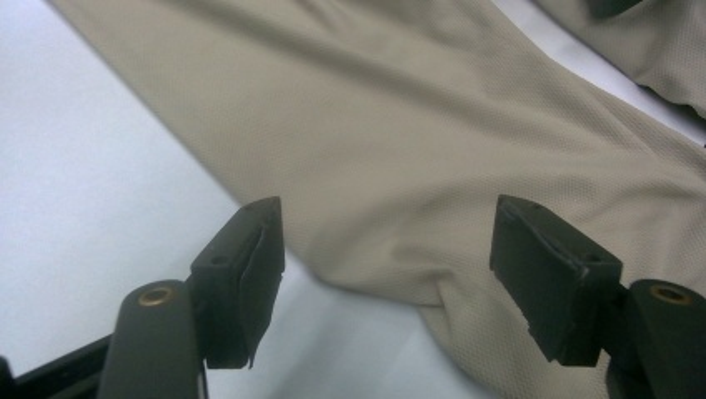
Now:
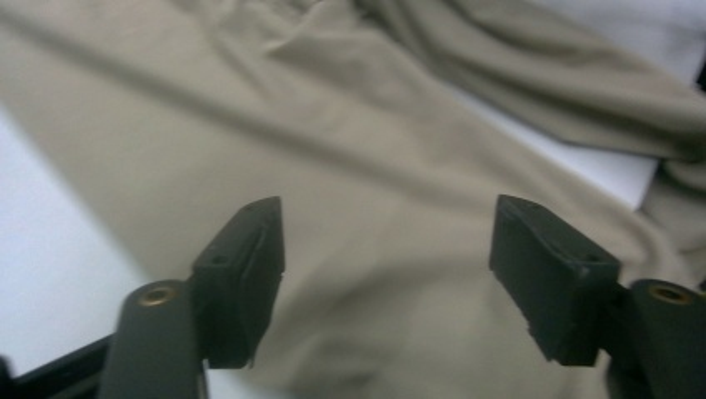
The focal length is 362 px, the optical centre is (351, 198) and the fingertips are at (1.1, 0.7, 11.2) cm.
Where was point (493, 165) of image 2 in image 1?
[556, 98]
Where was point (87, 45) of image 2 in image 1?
out of view
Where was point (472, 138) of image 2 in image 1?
[534, 73]
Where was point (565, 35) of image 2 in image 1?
out of view
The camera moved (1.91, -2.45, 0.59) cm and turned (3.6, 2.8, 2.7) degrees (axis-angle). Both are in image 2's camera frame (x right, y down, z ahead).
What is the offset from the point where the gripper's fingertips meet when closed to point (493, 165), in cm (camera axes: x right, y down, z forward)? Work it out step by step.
In image 1: (556, 98)
Lens distortion: small
With the camera's turn undone = (556, 98) rotated by (-3.6, -2.8, -2.7) degrees = (526, 116)
Disparity in y = 116 − 165 = -49 px
Pixels from centre = 116 − 198 = -82 px
Depth = (focal length × move down − pixels from centre × move ahead) ÷ disparity = (362 × (-2.45) − (-82) × 0.59) ÷ (-49) = (-886.9 − (-48.38)) ÷ (-49) = -838.52 ÷ (-49) = 17.1 cm
Right of the camera = (x − centre x) × depth ÷ focal length = (493 − 351) × 17.1 ÷ 362 = 6.7 cm
Down from the camera = (y − centre y) × depth ÷ focal length = (165 − 198) × 17.1 ÷ 362 = -1.6 cm
From the fingertips = (right, down, depth) − fingertips = (6.7, -1.6, 17.1) − (1.1, 0.7, 11.2) = (5.6, -2.3, 5.9) cm
Between the fingers? no
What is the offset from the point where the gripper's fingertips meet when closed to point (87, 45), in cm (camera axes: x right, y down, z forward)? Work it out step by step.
In image 1: out of view, so can't triangulate
Depth by eye ≈ 20.4 cm
Right of the camera ≈ -15.1 cm
Down from the camera ≈ -8.8 cm
From the fingertips = (right, down, depth) − fingertips = (-15.1, -8.8, 20.4) − (1.1, 0.7, 11.2) = (-16.2, -9.5, 9.2) cm
Between the fingers? no
